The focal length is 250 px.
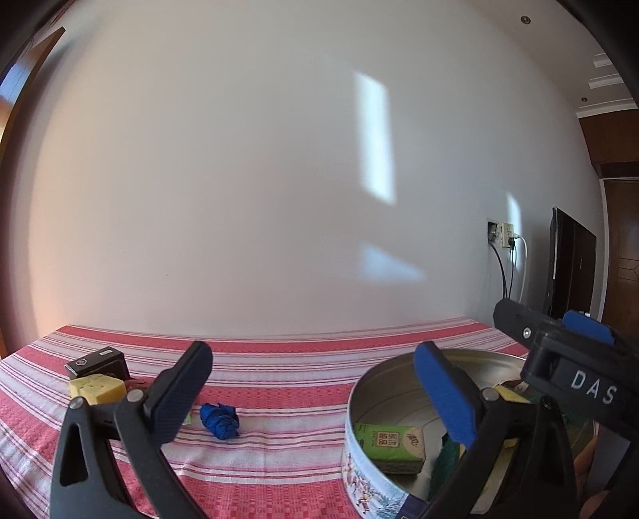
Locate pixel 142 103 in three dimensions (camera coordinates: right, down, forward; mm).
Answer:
(-429, -426, 388)

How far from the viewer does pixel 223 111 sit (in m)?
0.441

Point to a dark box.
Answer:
[98, 361]

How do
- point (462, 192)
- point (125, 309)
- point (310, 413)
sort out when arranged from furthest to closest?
point (462, 192) → point (125, 309) → point (310, 413)

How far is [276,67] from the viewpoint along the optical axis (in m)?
0.446

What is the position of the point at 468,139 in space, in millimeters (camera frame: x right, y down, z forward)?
(503, -435, 588)

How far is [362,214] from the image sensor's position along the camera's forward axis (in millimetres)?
538

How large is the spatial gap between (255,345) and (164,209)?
0.347 metres

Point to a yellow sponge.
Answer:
(96, 389)

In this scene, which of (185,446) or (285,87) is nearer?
(185,446)

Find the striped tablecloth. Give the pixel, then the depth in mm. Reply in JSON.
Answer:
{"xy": [280, 383], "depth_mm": 326}

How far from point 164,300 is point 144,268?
8.7 cm

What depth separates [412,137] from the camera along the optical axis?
1.786 feet

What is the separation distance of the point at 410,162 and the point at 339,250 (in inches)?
12.02

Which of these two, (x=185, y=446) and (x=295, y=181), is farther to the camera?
(x=295, y=181)

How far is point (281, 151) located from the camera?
48.3cm

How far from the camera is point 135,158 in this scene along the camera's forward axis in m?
0.410

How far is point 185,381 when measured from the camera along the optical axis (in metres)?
0.076

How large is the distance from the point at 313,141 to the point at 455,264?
0.499 meters

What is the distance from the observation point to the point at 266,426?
230 millimetres
